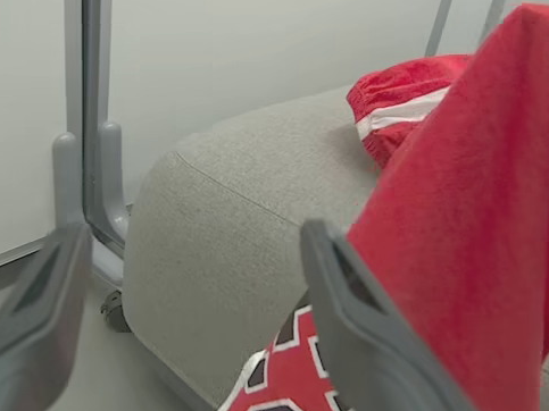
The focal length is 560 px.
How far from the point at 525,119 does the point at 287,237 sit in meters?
0.270

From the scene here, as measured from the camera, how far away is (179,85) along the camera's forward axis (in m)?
0.884

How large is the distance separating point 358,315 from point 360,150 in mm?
463

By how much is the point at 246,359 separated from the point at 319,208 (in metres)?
0.148

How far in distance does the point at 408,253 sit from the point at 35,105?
62.0 cm

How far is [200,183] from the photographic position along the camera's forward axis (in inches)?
20.19

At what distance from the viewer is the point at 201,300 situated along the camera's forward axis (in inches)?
20.02

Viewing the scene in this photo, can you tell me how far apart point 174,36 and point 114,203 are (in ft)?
0.911

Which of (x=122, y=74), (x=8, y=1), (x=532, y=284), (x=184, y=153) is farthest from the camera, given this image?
(x=122, y=74)

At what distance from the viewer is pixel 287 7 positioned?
0.999 m

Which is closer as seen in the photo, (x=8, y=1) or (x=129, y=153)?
(x=8, y=1)

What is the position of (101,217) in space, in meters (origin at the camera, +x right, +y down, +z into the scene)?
(-0.273, 0.019, 0.859)

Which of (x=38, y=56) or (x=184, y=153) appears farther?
(x=38, y=56)

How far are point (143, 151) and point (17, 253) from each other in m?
0.255

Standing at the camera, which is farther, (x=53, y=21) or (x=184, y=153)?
(x=53, y=21)

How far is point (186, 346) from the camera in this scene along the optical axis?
544 mm

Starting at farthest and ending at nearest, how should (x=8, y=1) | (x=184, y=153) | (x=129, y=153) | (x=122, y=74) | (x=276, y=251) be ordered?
1. (x=129, y=153)
2. (x=122, y=74)
3. (x=8, y=1)
4. (x=184, y=153)
5. (x=276, y=251)

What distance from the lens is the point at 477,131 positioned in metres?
0.200

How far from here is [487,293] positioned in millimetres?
208

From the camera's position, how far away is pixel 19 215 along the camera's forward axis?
74.4 centimetres

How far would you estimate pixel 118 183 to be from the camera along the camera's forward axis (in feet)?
2.817

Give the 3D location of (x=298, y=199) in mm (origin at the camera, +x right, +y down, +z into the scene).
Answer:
(20, -5, 469)

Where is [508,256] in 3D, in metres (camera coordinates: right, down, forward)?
(0.082, 0.018, 0.204)
